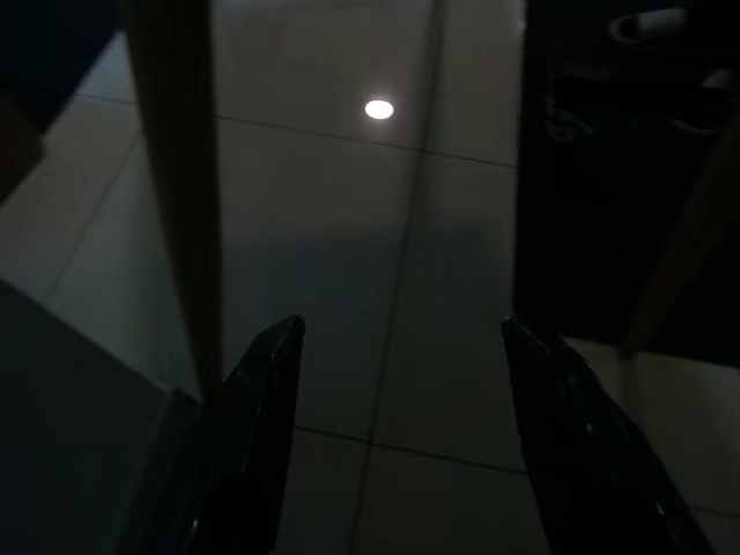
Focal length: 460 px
Which one is more distant from the lens: point (x=357, y=482) or point (x=585, y=109)?
A: point (x=357, y=482) B: point (x=585, y=109)
=> B
Point (x=93, y=118) is it farther from camera than point (x=261, y=353)?
A: No B: Yes
=> B
Can you tell me whether point (x=379, y=347) or point (x=402, y=139) is closer to the camera?
A: point (x=379, y=347) B: point (x=402, y=139)
=> A
Has point (x=396, y=363) got more than 40 centimetres of space between it and the camera?
A: Yes B: No
=> A
How far does point (x=357, y=482) sit from point (x=402, y=139)?
A: 65.8 centimetres B: 34.9 centimetres C: 123.8 centimetres
=> A
Could you tell me how far apart point (x=93, y=118) and point (x=379, y=347) really are?
A: 150.2 centimetres B: 77.1 centimetres
=> B
